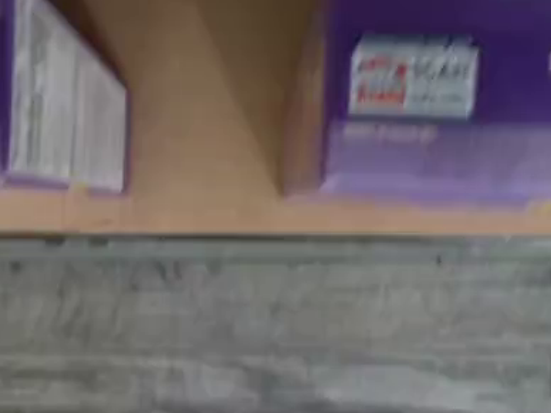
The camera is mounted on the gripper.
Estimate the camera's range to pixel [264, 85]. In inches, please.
I'd estimate 14.8in.

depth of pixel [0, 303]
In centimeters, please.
It's about 44.0cm away.

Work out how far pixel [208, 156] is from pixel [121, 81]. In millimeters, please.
roughly 50mm

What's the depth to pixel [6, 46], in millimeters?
Maybe 176mm.

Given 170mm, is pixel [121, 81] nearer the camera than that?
no

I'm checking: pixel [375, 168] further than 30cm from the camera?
no

